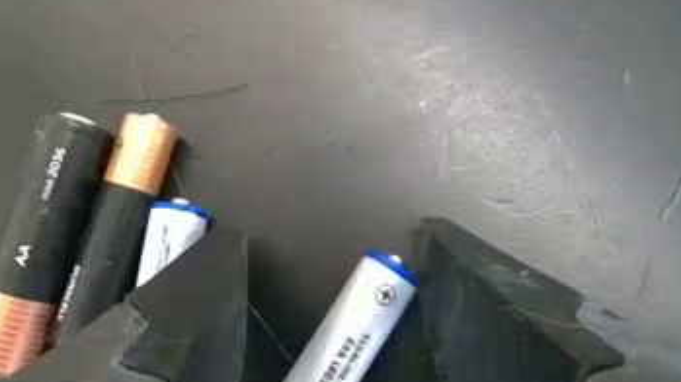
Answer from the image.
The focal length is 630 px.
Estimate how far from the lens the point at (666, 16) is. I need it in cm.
Close to 11.9 centimetres.
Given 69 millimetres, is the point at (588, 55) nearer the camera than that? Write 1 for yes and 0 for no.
0
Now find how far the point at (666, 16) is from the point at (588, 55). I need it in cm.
Close to 1.6 centimetres.
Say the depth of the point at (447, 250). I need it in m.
I'd estimate 0.094 metres.
